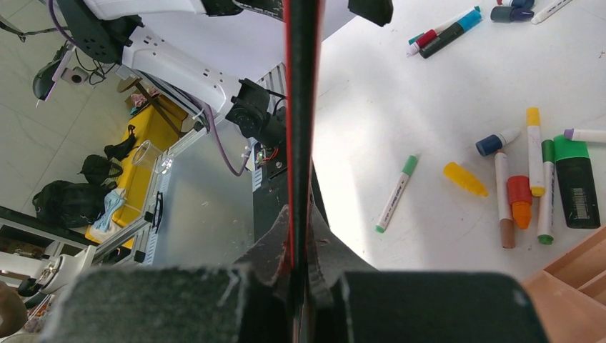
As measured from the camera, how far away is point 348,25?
75.8cm

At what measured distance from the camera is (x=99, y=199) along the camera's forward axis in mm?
2383

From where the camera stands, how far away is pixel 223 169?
76.6 cm

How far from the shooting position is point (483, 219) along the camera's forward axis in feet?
1.16

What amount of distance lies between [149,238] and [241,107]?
479 millimetres

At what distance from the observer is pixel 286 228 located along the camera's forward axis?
107 millimetres

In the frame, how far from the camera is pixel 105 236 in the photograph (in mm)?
2232

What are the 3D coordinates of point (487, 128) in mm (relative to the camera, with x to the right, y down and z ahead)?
(243, -60, 405)

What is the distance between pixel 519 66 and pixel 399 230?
282mm

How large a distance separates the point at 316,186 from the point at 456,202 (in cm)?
23.1

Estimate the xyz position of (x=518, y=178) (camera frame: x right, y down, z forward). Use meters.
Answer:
(0.235, 0.004, 0.335)

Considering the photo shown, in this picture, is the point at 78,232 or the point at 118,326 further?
the point at 78,232

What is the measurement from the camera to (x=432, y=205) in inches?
15.66

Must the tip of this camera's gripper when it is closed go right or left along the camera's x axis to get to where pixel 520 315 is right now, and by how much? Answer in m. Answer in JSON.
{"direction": "right", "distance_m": 0.023}

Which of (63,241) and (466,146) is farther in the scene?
(63,241)

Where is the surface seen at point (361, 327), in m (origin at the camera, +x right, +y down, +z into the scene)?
(0.006, 0.015, 0.030)

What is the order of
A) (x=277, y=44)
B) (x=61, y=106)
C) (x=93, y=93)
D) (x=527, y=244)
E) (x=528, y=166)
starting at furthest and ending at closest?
(x=93, y=93) → (x=61, y=106) → (x=277, y=44) → (x=528, y=166) → (x=527, y=244)

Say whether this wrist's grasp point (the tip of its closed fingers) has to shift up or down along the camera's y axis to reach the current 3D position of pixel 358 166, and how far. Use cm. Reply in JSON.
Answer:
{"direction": "up", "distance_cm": 3.1}

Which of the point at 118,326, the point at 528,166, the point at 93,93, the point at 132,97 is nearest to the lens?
the point at 118,326

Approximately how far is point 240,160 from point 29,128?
102.86 inches

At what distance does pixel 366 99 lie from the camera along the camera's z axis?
1.894ft

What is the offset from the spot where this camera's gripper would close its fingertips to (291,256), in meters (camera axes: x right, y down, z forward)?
(-0.002, 0.006, -0.061)

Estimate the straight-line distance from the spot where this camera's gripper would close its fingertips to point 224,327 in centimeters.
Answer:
12.0

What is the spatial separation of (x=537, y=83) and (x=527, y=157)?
112 millimetres

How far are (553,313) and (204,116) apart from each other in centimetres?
90.3

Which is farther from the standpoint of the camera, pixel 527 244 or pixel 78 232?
pixel 78 232

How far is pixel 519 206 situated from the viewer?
0.32 m
